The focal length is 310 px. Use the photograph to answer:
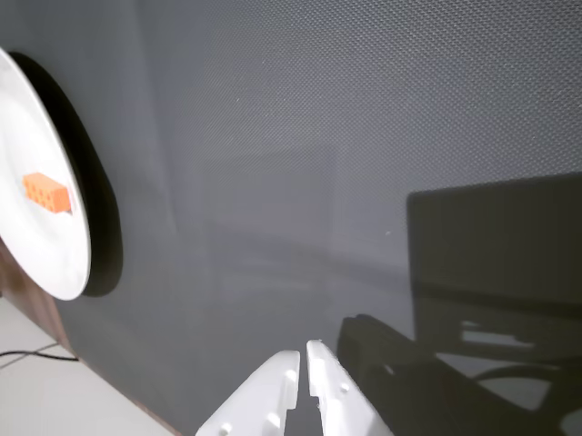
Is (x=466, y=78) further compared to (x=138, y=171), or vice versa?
(x=138, y=171)

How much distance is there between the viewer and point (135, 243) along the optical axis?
199 mm

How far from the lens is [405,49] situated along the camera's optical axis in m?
0.083

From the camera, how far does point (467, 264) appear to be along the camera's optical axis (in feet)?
0.304

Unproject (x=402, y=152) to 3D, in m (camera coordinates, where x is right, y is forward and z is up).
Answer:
(0.039, 0.091, 0.025)

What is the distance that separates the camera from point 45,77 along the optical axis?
0.196 meters

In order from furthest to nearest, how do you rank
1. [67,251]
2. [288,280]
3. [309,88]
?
1. [67,251]
2. [288,280]
3. [309,88]

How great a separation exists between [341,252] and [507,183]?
51 millimetres

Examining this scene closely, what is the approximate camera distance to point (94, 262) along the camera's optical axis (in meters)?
0.248

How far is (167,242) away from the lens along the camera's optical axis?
0.581 ft

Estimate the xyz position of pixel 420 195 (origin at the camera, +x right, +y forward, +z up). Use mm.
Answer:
(46, 93, 13)

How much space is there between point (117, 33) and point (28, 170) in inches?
6.37

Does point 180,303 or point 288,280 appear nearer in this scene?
point 288,280

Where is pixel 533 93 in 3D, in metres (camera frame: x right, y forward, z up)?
(0.061, 0.071, 0.033)

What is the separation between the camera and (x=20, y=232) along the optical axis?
29.9 cm

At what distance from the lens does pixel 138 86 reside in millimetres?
148

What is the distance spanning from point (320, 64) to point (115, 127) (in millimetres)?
123

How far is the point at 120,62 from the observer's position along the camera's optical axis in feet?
0.492

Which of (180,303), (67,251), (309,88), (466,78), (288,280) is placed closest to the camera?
(466,78)

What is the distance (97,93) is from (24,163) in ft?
0.422

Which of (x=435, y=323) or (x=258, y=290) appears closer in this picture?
(x=435, y=323)

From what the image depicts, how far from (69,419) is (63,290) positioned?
0.202m

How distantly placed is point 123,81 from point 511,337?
0.186 meters
